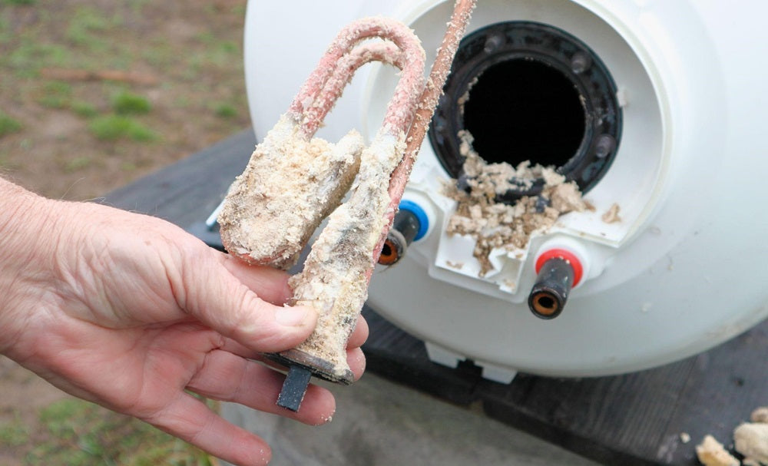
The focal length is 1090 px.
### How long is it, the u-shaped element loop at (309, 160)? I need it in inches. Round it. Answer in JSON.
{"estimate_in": 7}

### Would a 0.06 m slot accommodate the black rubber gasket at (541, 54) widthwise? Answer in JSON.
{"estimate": false}

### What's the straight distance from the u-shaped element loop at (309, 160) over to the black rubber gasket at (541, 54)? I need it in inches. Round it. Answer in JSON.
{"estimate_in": 7}

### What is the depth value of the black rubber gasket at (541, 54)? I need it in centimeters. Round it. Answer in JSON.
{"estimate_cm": 72}

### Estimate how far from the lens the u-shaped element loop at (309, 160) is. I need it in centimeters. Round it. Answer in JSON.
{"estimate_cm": 65}

